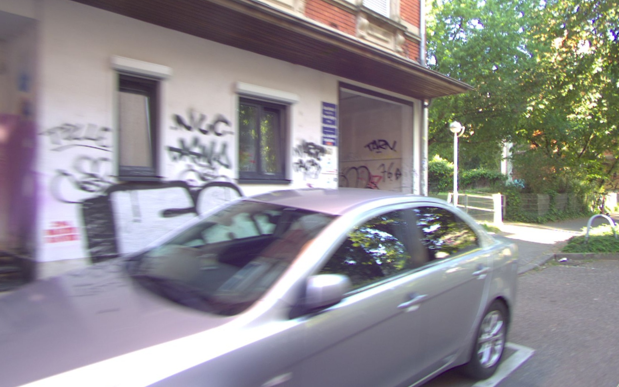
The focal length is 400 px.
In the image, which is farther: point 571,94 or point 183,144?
point 571,94

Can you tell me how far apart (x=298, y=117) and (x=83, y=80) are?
3.32 meters

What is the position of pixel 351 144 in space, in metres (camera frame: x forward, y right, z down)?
(10.76, 1.15, -1.29)

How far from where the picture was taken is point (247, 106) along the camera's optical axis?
674 cm

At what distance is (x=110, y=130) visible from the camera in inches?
192

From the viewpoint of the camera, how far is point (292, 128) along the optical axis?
6.78m

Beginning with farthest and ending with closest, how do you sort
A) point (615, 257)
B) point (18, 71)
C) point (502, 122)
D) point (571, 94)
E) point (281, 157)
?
point (502, 122) > point (571, 94) > point (615, 257) > point (281, 157) > point (18, 71)

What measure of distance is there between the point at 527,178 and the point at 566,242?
667 centimetres

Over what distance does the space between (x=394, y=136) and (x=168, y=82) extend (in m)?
5.93

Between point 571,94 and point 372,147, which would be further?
point 571,94

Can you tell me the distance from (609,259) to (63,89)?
1032 centimetres

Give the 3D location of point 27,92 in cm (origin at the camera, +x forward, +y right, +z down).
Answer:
(466, -330, -113)

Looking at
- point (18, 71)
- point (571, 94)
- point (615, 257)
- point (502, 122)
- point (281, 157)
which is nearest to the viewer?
point (18, 71)

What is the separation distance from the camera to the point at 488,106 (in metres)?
20.2

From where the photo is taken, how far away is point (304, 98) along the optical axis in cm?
699

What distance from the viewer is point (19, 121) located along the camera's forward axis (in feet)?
15.8

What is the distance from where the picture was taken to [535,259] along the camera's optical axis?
8.29 meters

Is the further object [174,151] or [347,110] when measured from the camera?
[347,110]

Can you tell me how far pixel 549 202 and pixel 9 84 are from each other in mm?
18348

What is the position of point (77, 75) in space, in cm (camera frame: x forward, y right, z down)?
(463, -270, -132)

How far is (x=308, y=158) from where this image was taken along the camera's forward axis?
23.2 feet

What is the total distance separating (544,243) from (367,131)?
17.6ft

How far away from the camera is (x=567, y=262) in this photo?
8362 mm
